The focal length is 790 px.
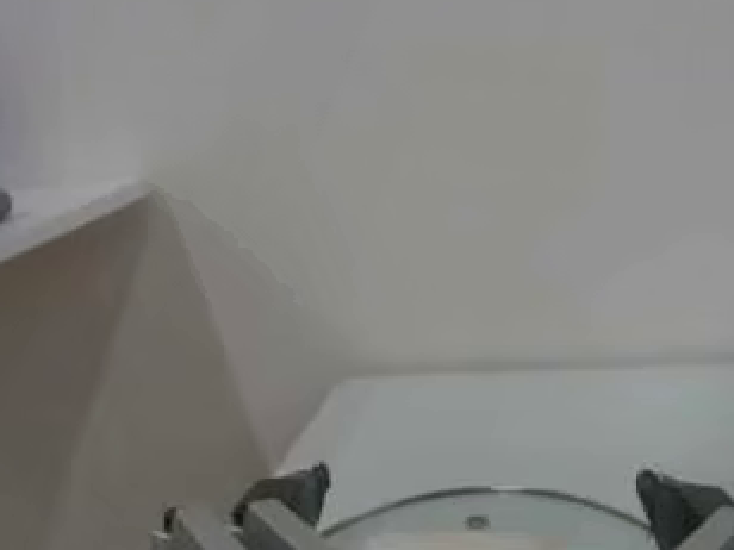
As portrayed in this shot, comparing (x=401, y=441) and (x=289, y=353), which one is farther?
(x=289, y=353)

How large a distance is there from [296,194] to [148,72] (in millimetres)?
171

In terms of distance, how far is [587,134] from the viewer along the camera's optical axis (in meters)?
0.634

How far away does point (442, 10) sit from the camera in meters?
0.640

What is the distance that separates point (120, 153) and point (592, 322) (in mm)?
464

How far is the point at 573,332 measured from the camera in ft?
2.248

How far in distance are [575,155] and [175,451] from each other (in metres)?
0.518

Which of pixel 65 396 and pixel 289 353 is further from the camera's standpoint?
pixel 65 396

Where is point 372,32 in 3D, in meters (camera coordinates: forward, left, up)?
(0.662, -0.007, 0.202)

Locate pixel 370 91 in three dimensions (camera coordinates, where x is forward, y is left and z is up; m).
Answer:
(0.678, -0.005, 0.156)

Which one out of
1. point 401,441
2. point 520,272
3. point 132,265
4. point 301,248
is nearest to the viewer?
point 401,441

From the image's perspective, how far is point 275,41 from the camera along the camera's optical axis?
2.262 ft

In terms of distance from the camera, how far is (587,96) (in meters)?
0.626

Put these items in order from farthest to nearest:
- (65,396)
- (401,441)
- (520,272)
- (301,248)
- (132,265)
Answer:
(65,396)
(132,265)
(301,248)
(520,272)
(401,441)

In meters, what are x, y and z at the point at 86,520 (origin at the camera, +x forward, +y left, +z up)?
(0.921, 0.314, -0.279)

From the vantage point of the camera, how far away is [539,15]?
0.619 m

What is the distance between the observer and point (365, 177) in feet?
2.300

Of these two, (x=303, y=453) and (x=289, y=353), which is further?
(x=289, y=353)

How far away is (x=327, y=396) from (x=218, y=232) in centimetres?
19.0

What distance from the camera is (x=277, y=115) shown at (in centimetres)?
70.9

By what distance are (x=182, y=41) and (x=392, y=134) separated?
0.203 metres

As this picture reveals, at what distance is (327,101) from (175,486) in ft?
1.489

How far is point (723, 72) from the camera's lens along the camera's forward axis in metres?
0.589
